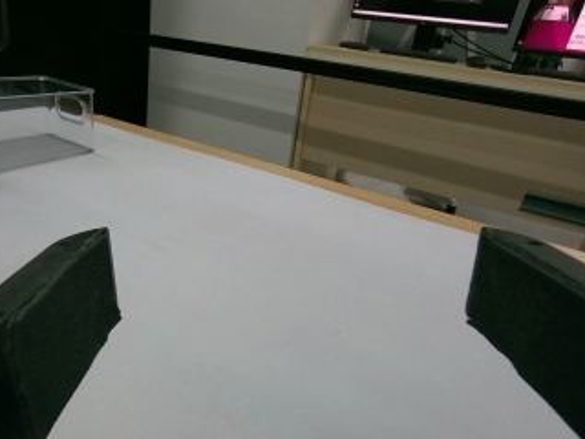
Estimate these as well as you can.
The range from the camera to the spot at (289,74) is 148.0 cm.
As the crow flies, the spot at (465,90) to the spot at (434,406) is 96.4 cm.
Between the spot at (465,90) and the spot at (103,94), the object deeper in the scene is the spot at (103,94).
